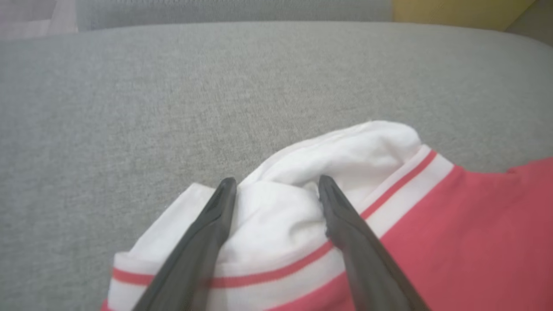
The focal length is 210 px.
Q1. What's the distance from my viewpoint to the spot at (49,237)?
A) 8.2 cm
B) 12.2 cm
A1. A) 8.2 cm

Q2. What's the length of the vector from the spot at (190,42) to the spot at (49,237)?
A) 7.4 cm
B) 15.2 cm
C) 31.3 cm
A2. B) 15.2 cm

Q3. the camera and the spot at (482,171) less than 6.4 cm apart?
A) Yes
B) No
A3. B) No

